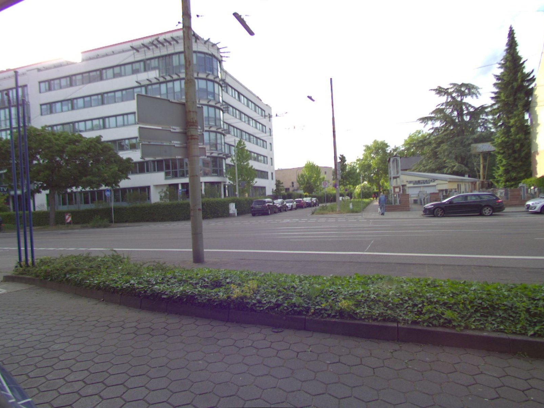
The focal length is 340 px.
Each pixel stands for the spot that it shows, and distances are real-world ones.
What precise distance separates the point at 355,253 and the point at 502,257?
12.1ft

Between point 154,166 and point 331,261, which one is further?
point 154,166

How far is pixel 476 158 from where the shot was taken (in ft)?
218

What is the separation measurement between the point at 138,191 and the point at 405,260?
131 ft

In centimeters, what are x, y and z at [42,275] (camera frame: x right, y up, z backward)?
(-481, -145, -703)

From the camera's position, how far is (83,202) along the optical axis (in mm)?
45896

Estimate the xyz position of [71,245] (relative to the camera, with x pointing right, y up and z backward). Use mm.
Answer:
(-10008, -2041, -16765)

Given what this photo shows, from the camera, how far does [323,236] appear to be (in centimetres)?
1489

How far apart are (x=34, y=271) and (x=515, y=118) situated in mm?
45505

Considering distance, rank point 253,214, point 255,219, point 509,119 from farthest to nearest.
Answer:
point 509,119
point 253,214
point 255,219

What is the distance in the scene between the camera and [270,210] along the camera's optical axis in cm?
3470

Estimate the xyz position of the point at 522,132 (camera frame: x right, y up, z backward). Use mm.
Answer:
(27895, 7802, -38323)

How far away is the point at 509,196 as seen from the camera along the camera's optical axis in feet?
90.4

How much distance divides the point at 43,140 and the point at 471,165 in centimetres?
7007

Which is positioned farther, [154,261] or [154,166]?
[154,166]

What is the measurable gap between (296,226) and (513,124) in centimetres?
3301

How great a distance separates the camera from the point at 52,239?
21.3 m

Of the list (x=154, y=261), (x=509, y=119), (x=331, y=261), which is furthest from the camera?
(x=509, y=119)

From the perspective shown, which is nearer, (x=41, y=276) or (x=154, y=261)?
(x=41, y=276)

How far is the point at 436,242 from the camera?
11.5 metres

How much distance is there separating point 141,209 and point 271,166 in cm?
4309

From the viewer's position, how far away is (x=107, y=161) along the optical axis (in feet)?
104

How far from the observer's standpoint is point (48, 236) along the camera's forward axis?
25334mm
